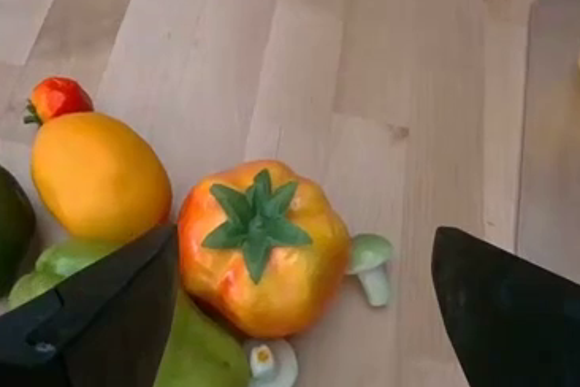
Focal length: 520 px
**Question:** Dragging the mouse pointer from the orange round fruit located at (x=99, y=175) to the orange pepper located at (x=260, y=246) in this image, which way would it move, left or right?
1. right
2. left
**Answer:** 1. right

**Question:** If this photo were rotated a quarter turn counterclockwise, would the orange pepper located at (x=260, y=246) end up below or above the orange round fruit located at (x=99, y=175)?
1. above
2. below
**Answer:** 1. above

**Question:** In pixel coordinates with the origin at the top-left and y increasing downward, which has the smaller y value: the orange round fruit located at (x=99, y=175) or the orange pepper located at (x=260, y=246)?
1. the orange round fruit
2. the orange pepper
**Answer:** 1. the orange round fruit

